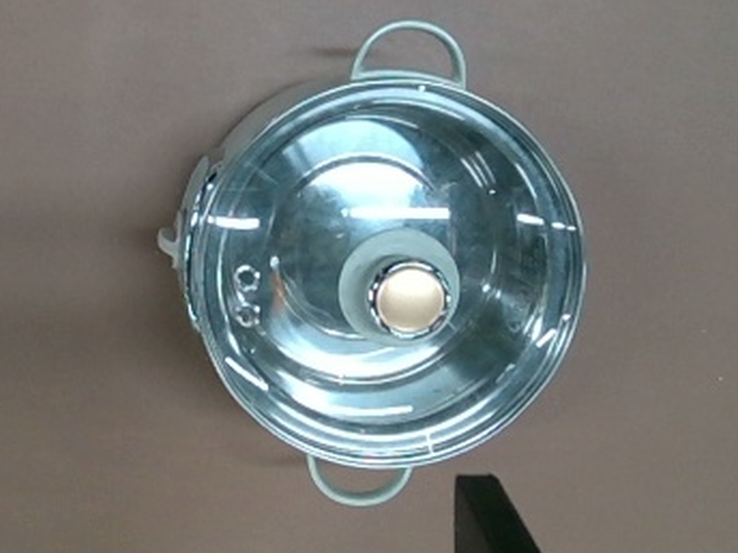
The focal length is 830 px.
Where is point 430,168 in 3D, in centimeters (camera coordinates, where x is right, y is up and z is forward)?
(4.3, 7.9, 60.5)

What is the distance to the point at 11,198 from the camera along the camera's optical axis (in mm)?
586

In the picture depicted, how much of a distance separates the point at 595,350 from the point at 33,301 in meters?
0.439

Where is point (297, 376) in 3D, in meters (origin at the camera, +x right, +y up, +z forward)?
(-0.050, -0.066, 0.566)

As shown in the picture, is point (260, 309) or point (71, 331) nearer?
point (260, 309)

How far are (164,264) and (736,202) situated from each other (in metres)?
0.451

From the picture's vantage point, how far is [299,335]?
59.3 centimetres

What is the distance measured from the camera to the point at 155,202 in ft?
1.987

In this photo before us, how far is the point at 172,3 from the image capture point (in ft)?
1.898

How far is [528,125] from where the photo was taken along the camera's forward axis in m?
0.647

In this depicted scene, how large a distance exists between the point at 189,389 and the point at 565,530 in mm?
327

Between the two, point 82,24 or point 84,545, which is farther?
point 84,545

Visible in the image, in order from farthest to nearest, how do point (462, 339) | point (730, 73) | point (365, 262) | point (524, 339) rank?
point (730, 73), point (462, 339), point (524, 339), point (365, 262)

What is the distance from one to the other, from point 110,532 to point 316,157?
33.6 cm

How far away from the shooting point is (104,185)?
59.6cm

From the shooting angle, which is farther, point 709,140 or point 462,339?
point 709,140

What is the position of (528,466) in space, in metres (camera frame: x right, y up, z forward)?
(0.125, -0.150, 0.702)

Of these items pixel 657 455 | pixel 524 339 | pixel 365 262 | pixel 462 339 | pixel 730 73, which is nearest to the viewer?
pixel 365 262

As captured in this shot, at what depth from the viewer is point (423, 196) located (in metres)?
0.612

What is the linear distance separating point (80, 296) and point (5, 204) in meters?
0.089

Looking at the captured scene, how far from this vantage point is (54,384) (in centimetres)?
62.0

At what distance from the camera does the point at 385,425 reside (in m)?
0.566

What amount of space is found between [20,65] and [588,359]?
0.493 meters
